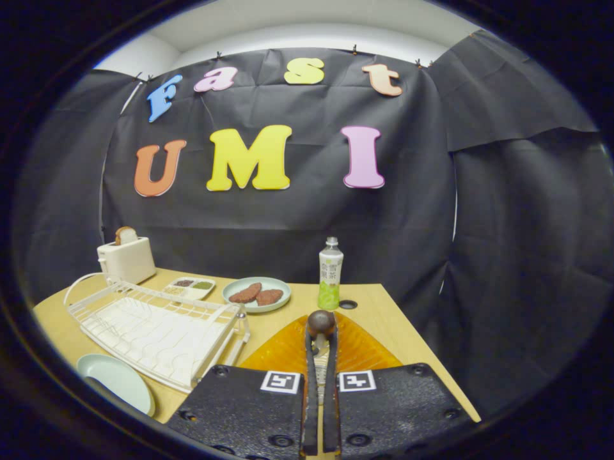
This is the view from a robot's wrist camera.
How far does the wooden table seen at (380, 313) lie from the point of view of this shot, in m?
0.449

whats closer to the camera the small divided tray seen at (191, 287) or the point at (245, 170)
small divided tray seen at (191, 287)

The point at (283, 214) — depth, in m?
0.792

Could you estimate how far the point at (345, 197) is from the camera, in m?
0.773

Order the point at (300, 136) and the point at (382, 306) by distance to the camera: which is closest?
point at (382, 306)

